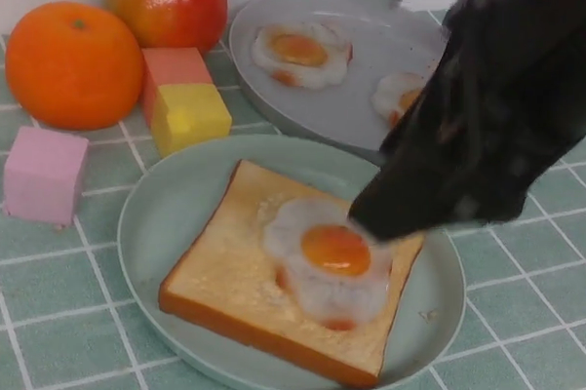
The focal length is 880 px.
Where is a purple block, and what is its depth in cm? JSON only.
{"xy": [45, 164], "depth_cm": 44.8}
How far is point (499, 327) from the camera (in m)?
0.507
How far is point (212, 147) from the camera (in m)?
0.510
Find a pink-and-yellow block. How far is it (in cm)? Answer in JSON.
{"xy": [188, 117], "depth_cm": 49.8}
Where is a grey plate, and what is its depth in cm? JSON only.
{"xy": [327, 115], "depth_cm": 59.5}
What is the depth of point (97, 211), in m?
0.486
